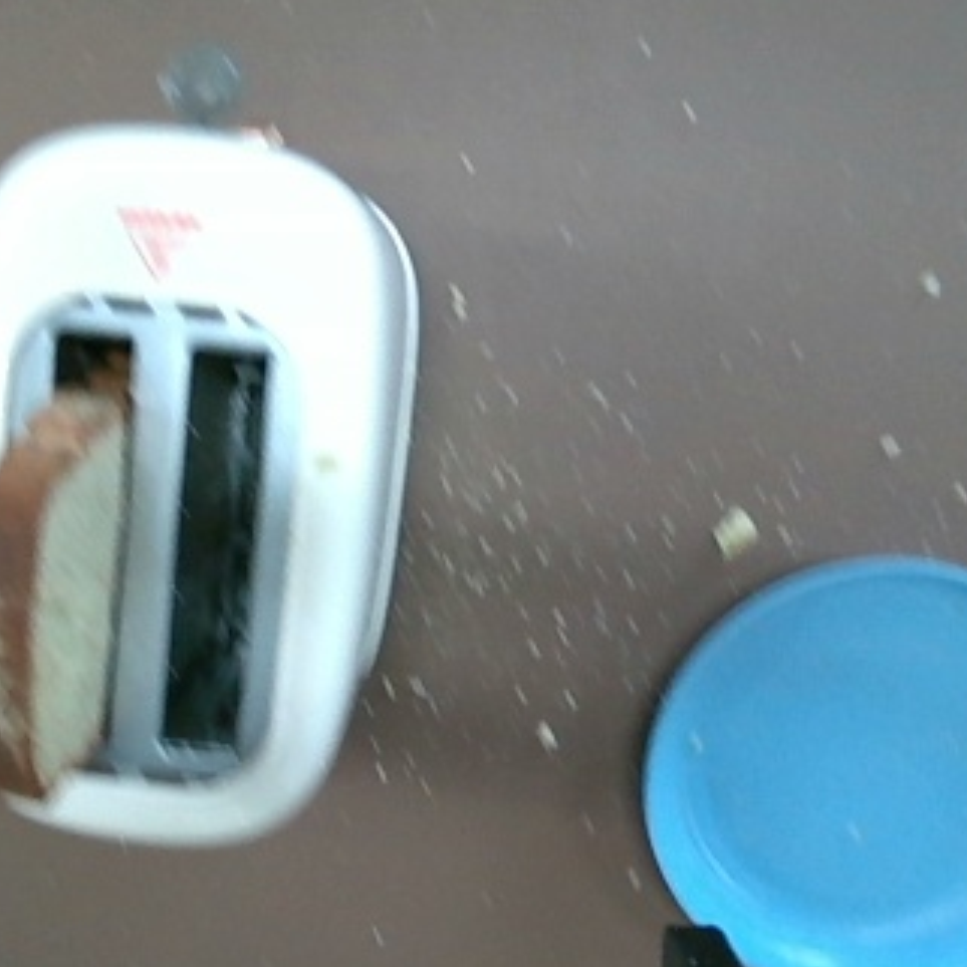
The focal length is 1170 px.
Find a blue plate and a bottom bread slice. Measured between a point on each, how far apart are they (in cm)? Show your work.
Blue plate: pixel (884, 751), depth ≈ 51.3 cm
Bottom bread slice: pixel (46, 555), depth ≈ 29.4 cm
Gap in the image plane ≈ 31.8 cm
Depth gap = 51.3 − 29.4 = 21.9 cm
Distance = √(gap in the image plane² + depth gap²) = √(31.8² + 21.9²) = 38.6 cm
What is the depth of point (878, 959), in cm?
51.9
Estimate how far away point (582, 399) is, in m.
0.502
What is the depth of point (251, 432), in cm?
36.2
